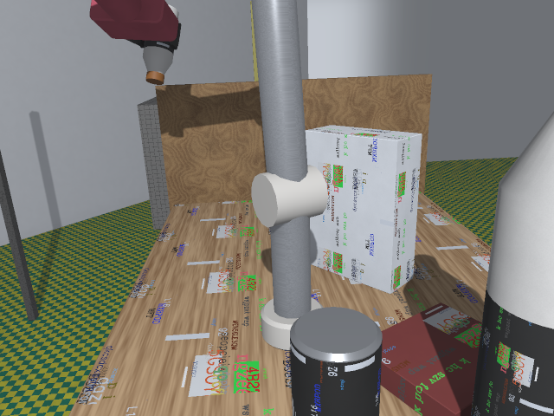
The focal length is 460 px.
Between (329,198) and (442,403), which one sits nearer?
(442,403)

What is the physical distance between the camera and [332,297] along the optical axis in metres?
0.63

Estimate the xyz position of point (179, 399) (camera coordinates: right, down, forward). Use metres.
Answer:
(-0.097, 0.190, 0.452)

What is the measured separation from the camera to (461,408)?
0.39m

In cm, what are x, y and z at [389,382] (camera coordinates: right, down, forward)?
(11.1, 17.1, 44.8)

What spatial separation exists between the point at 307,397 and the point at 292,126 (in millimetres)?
251

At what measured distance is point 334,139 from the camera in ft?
2.08

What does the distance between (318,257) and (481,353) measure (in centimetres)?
38.8

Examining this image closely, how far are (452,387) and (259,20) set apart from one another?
1.270ft

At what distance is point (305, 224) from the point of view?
1.617 ft

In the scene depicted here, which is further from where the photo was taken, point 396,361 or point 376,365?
point 396,361

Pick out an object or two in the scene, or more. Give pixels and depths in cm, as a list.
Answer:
- box (366, 204): 62.2 cm

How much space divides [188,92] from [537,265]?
842 mm

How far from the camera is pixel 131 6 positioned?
24.79 inches

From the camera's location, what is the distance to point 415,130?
1042 mm

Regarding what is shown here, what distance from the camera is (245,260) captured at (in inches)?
29.77

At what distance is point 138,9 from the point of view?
2.127 ft

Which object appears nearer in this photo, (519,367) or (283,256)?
(519,367)
